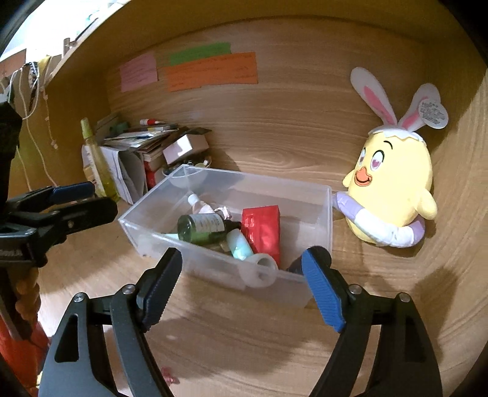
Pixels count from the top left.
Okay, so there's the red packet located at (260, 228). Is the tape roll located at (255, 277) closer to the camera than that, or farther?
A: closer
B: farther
A
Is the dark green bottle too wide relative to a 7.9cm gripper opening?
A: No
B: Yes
A
